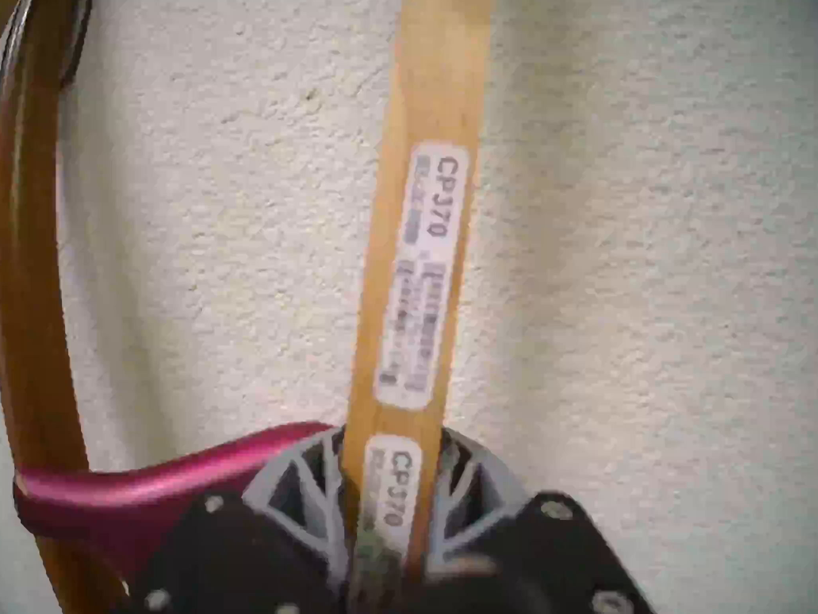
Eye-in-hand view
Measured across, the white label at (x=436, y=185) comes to 0.011 m.
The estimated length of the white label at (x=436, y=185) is 0.053 m.
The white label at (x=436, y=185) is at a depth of 0.073 m.
